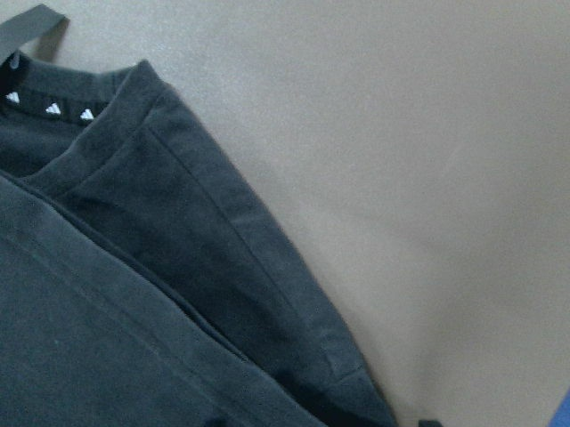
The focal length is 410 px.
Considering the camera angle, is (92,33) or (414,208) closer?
(414,208)

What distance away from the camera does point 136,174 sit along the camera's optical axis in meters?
0.176

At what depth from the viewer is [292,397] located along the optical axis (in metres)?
0.151

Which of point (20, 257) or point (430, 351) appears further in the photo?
point (20, 257)

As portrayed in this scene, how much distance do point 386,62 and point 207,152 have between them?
8.3 centimetres

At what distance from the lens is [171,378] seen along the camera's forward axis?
0.526 feet

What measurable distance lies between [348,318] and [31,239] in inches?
5.41

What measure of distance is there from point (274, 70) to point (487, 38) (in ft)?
0.285

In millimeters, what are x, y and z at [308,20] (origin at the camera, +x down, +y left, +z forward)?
(-82, -10, 177)

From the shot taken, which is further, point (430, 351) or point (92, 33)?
point (92, 33)

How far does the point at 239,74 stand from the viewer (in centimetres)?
17.8

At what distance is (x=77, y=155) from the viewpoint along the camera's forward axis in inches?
7.06

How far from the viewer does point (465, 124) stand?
16.2 cm

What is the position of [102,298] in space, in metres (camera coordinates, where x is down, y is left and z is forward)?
(0.035, 0.075, 0.169)

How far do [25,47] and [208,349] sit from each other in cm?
16.7

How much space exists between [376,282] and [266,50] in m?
0.108

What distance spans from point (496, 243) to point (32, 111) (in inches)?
8.21

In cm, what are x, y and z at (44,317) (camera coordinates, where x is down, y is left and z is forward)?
(4.4, 10.2, 17.3)

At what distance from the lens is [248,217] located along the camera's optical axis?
167 mm

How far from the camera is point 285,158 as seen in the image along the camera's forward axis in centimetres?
17.1

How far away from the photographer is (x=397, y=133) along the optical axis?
0.165 metres
